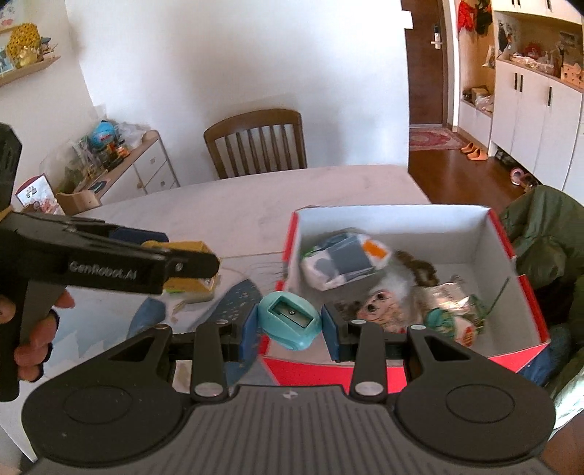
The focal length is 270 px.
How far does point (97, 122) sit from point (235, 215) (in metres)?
1.257

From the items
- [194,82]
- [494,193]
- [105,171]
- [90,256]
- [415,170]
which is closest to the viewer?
[90,256]

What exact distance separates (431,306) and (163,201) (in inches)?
26.92

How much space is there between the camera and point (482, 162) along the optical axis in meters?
1.949

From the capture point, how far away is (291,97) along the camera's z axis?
1.144 meters

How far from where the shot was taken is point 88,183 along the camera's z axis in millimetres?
931

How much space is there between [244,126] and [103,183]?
0.655 meters

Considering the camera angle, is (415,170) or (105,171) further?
(415,170)

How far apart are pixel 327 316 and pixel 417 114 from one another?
3.167m

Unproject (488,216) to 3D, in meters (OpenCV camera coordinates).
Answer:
(0.269, -0.037, 0.295)

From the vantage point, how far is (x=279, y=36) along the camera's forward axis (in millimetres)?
942

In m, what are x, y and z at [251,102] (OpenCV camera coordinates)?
(-0.177, -0.666, 1.158)

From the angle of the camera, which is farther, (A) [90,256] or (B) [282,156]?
(B) [282,156]

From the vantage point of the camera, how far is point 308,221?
367mm

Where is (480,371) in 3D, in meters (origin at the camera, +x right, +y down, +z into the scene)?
(0.051, 0.034, 0.053)

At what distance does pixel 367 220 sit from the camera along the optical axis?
352mm

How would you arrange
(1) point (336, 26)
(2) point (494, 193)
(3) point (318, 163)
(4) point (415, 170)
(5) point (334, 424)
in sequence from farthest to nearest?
1. (4) point (415, 170)
2. (2) point (494, 193)
3. (3) point (318, 163)
4. (1) point (336, 26)
5. (5) point (334, 424)

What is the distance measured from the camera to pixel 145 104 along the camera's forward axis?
1128 mm

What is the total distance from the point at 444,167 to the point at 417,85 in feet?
3.682

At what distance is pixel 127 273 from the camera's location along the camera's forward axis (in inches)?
4.41

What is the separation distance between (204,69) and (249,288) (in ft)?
3.685

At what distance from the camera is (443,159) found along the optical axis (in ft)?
6.758

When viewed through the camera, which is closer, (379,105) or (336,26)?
(336,26)
